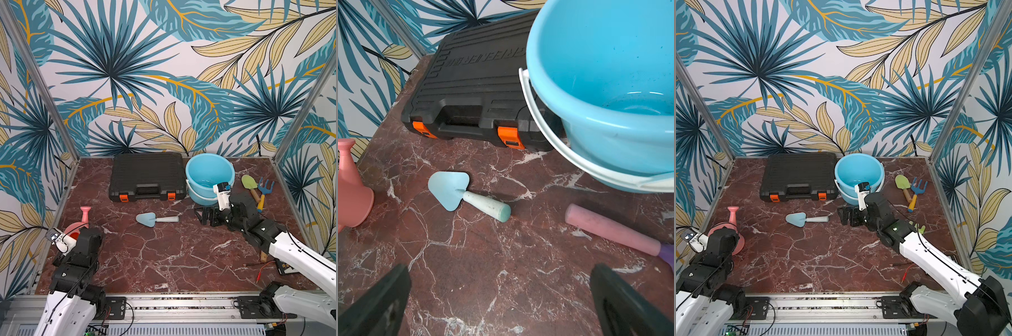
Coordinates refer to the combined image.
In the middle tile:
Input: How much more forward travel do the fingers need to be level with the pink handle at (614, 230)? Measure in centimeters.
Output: Roughly 11.0 centimeters
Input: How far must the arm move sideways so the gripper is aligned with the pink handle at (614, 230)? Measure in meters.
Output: Right 0.138 meters
